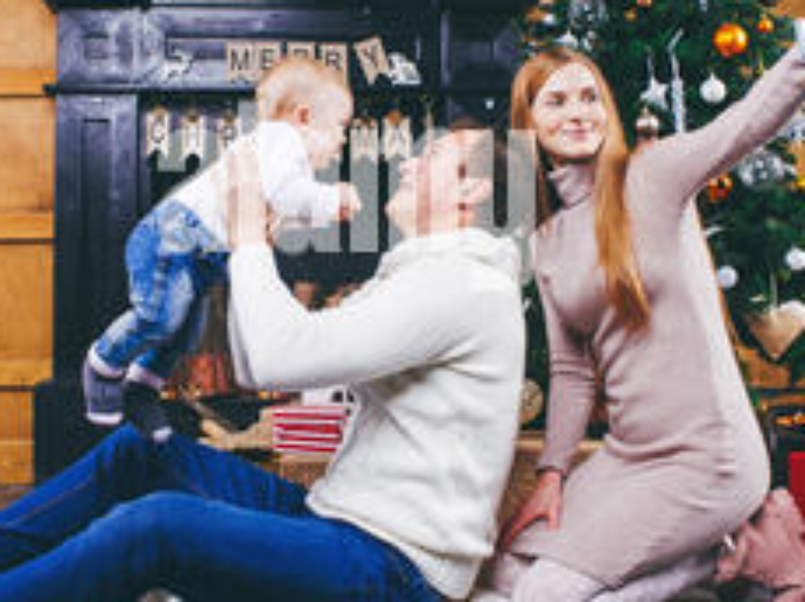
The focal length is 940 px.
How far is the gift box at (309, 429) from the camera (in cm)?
248.8
